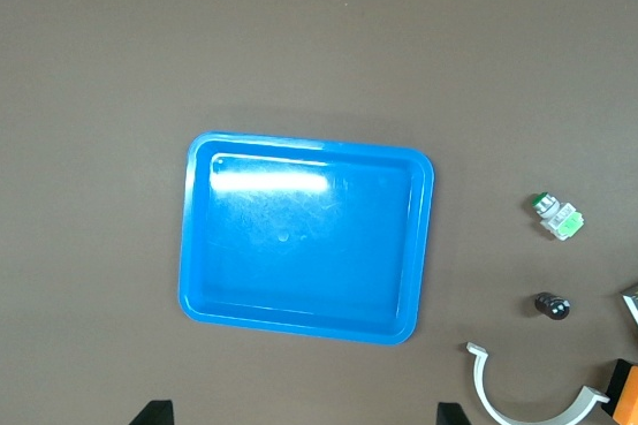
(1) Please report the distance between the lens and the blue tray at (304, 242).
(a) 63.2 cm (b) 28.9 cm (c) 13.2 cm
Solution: a
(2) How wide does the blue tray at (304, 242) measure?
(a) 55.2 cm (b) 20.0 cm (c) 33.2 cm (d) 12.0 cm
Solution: c
